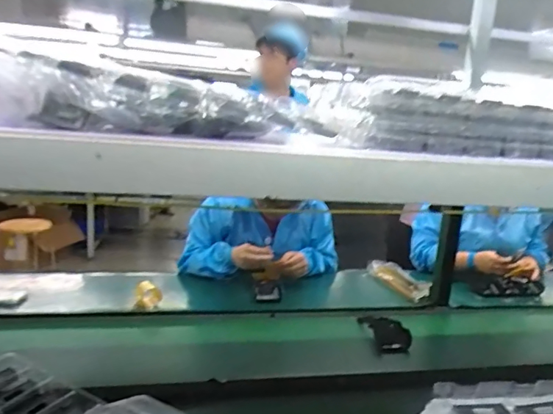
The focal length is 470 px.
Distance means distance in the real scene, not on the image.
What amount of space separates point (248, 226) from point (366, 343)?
527mm

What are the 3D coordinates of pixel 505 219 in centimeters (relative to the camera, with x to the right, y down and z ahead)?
(78.9, 4.2, 159.1)

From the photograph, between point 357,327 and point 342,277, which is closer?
point 357,327

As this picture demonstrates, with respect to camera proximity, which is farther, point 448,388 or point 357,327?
point 357,327

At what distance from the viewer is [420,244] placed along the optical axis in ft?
5.334

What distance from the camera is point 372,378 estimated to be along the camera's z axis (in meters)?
0.937

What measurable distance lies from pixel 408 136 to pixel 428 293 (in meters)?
0.847

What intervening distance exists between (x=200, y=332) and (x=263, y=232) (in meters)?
0.454

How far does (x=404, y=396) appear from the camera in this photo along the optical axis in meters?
0.879

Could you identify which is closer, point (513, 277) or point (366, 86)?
point (366, 86)

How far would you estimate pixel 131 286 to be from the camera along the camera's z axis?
4.346 feet

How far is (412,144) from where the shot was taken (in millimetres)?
592

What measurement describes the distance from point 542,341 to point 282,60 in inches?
62.56

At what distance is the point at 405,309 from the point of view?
1294mm

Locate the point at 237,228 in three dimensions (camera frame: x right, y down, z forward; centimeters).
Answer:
(-11.9, 6.6, 145.8)

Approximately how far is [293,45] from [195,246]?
1.088 m

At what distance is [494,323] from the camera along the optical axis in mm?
1273

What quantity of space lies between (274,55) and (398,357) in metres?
1.596

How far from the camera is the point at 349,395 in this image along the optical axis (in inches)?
35.26

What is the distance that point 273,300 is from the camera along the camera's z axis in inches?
50.84

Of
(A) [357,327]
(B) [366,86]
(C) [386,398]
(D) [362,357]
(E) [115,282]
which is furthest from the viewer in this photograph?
(E) [115,282]

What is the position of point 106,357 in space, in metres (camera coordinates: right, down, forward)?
(-0.365, 0.323, 1.038)

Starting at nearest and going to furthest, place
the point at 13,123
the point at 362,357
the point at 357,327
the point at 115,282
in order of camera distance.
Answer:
the point at 13,123 → the point at 362,357 → the point at 357,327 → the point at 115,282
